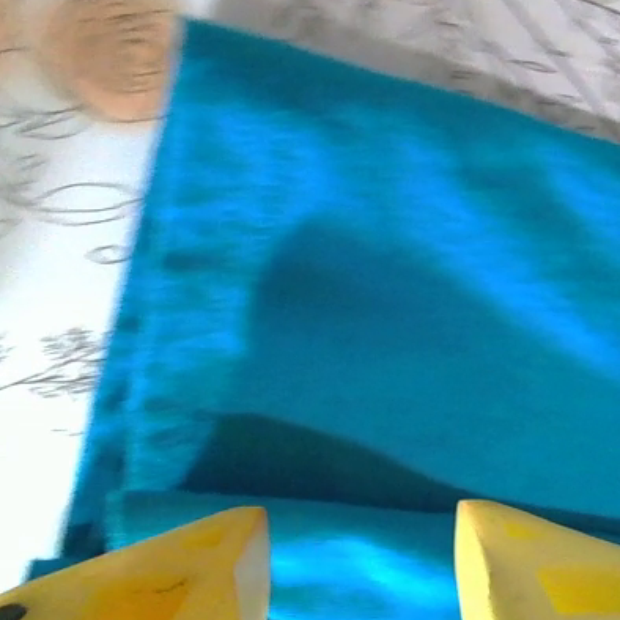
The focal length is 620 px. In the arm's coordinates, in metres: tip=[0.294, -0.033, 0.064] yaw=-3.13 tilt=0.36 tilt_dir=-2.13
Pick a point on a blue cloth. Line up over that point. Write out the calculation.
Blue cloth: at (411, 298)
Going straight down, the gripper lands at: (323, 441)
Gap right in the image ≈ 0.019 m
Gap up in the image ≈ 0.031 m
Image right, in the arm's axes = (cos(yaw), sin(yaw)) = (cos(-3.13), sin(-3.13)) = (-1.000, -0.012)
Image up, in the arm's axes = (-sin(yaw), cos(yaw)) = (0.012, -1.000)
Move = gap right * image right + gap up * image up = 0.019 * (-1.000, -0.012) + 0.031 * (0.012, -1.000) = (-0.019, -0.031) m
Goal = tip + move = (0.294, -0.033) + (-0.019, -0.031) = (0.275, -0.064) m
Distance to move = sqrt((-0.019)^2 + (-0.031)^2) = 0.036 m
Lined up already (within 0.02 m)? 0.036 >= 0.02, so no
